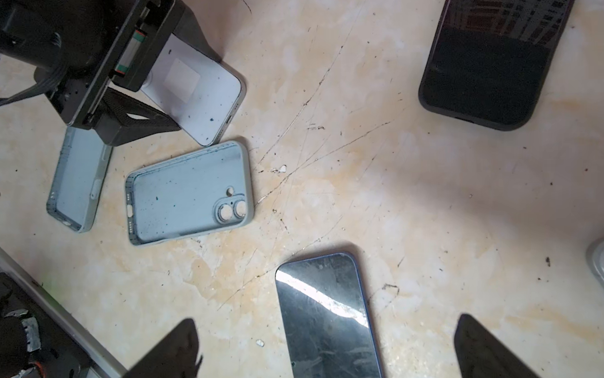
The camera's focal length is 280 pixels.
[INFO] viewer distance to the dark phone seen at (493, 31): 18 centimeters
[INFO] the spot at pixel (76, 124) compared to the spot at pixel (572, 5), nearer: the spot at pixel (572, 5)
[INFO] viewer distance to the spot at pixel (171, 10): 20 centimeters
[INFO] further back: the spot at pixel (19, 185) or the spot at pixel (358, 80): the spot at pixel (19, 185)
[INFO] depth margin the spot at pixel (169, 129) over the spot at pixel (38, 49): 11 centimeters
[INFO] Distance (the dark phone seen at (493, 31), the spot at pixel (38, 49)): 28 centimeters
